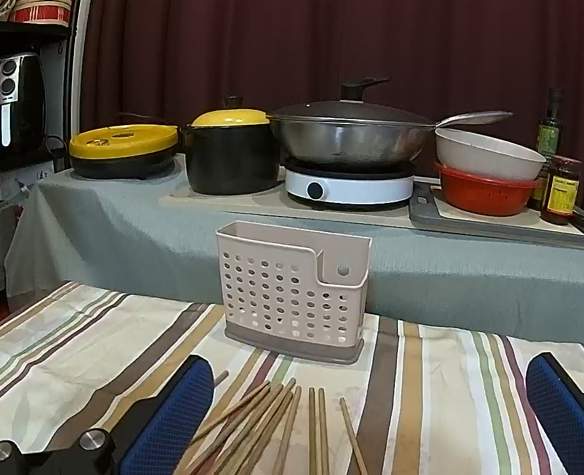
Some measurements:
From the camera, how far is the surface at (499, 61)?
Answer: Looks like 33.4 in.
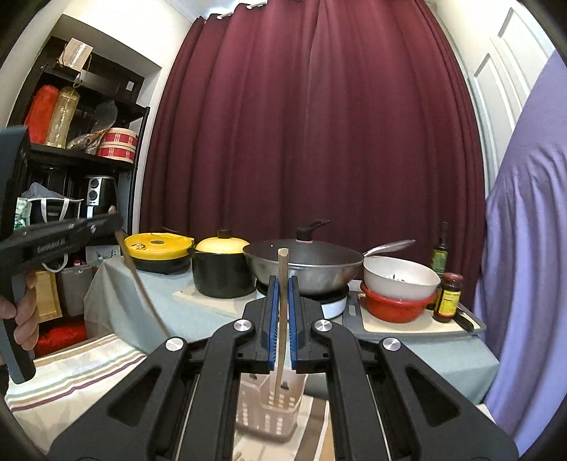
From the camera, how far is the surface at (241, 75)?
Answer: Looks like 39.6 in.
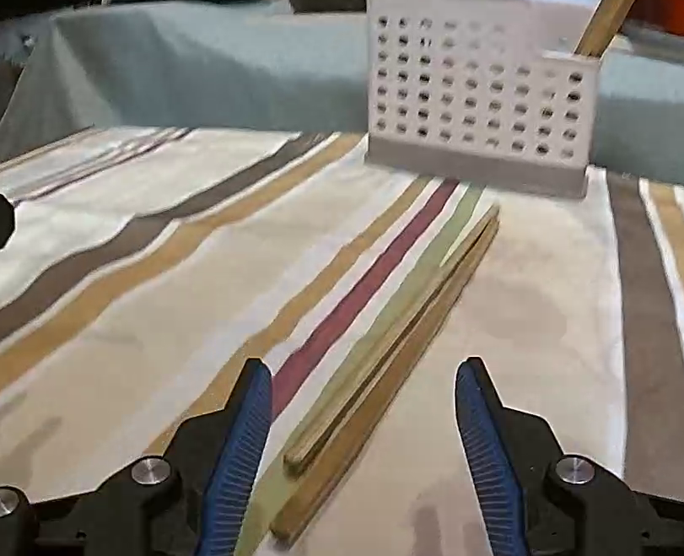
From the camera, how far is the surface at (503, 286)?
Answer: Looks like 9.9 in.
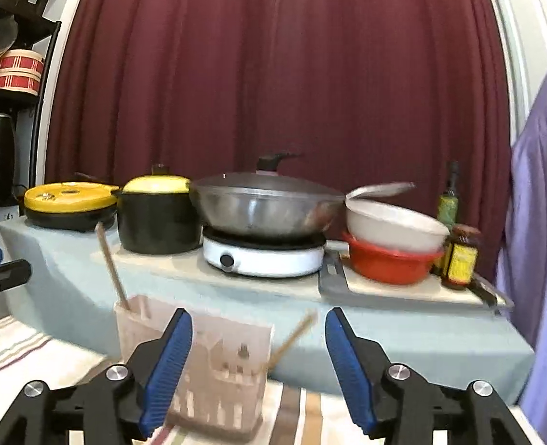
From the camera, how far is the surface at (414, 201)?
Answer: Looks like 35.0 in.
